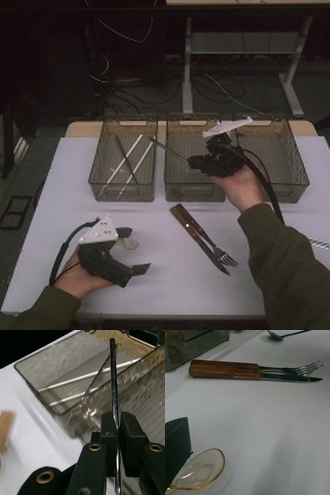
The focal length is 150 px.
* **the spot at pixel (133,366) distance from lens:** 0.23 m
* **the spot at pixel (142,395) camera range:** 0.25 m
* **depth gap the spot at pixel (43,388) vs the spot at pixel (71,416):** 0.13 m
